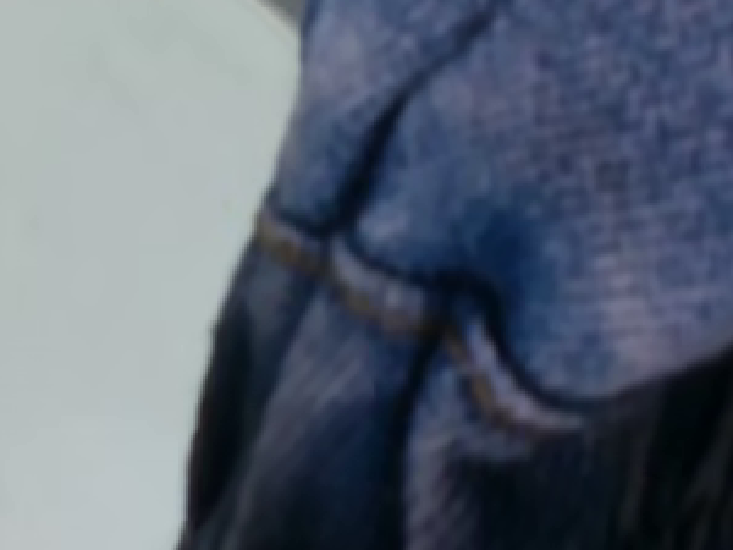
Which is nearer to us in this shot, pixel x=23, y=490 or pixel x=211, y=204? Pixel x=211, y=204.
What's the distance to pixel x=155, y=74 from the camera position? Roughly 17.2 centimetres.
Pixel x=155, y=74 to pixel x=204, y=294, how far? 2.7 centimetres or so.
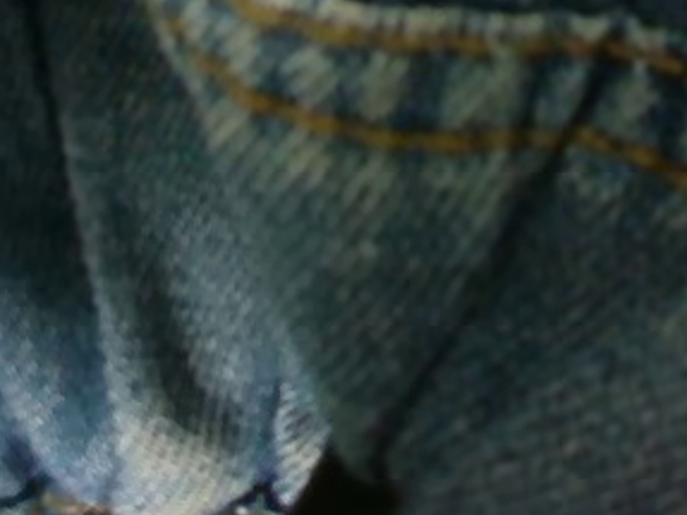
Which is nearer to us in this shot, pixel x=178, y=192 or pixel x=597, y=365? Pixel x=597, y=365.
What's the distance to pixel x=369, y=20 from the camera position? Roughly 9.0 centimetres.
Pixel x=369, y=20 to pixel x=597, y=365, how far? 2.6 centimetres or so.
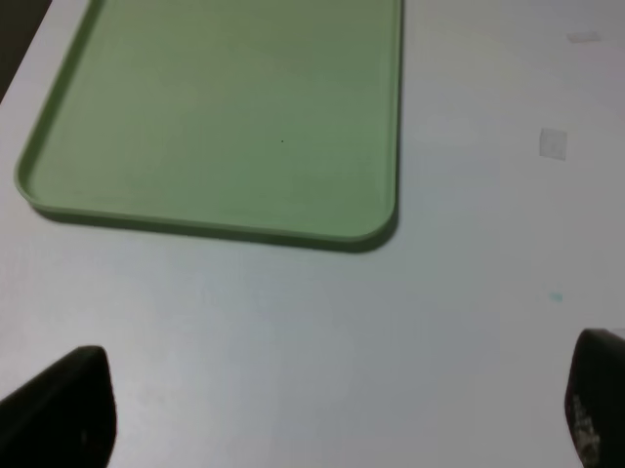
What's the distance to pixel x=513, y=170 from the camera position? Roughly 44.3 centimetres.
Pixel x=513, y=170 to pixel x=515, y=79, how far? 9.5 centimetres or so.
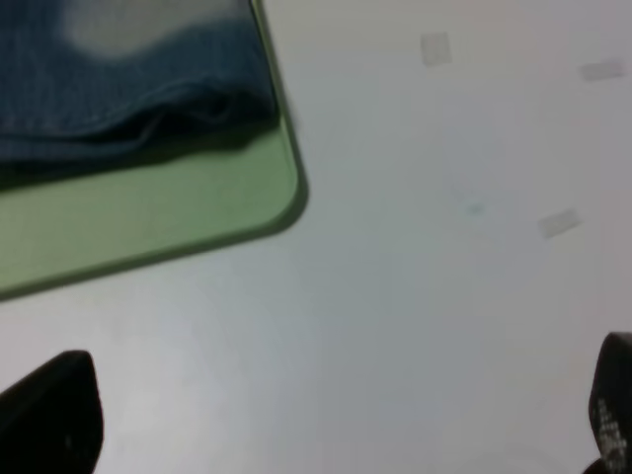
What's the distance to pixel x=225, y=234 from the camera position? Roughly 39.9 centimetres.
Pixel x=577, y=102 to pixel x=400, y=63, how far? 12.8 centimetres or so.
